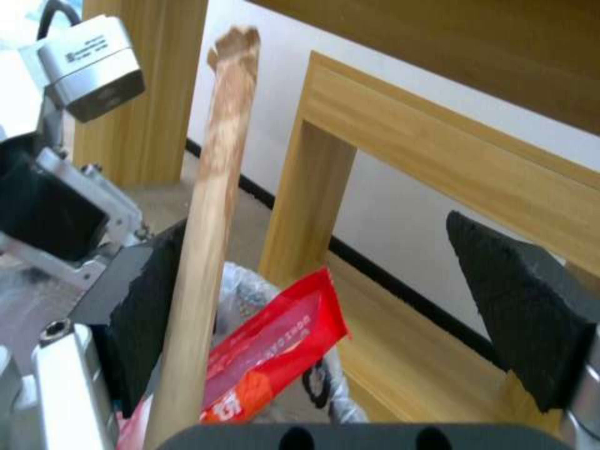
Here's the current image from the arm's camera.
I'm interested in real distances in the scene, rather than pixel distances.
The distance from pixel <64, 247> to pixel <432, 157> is 44cm.
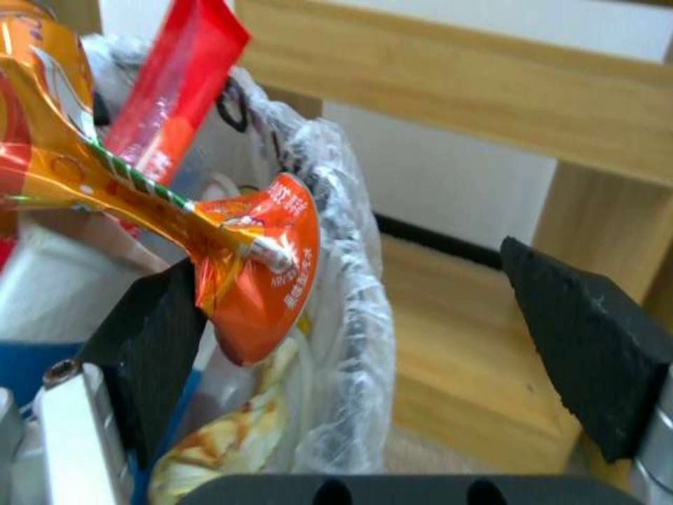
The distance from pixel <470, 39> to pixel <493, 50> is 3cm.
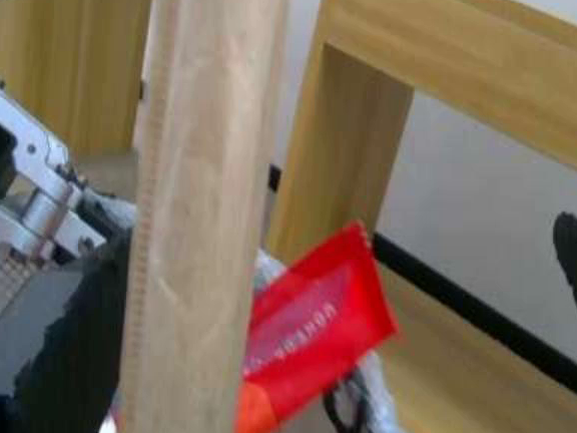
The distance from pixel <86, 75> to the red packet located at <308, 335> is 99cm.
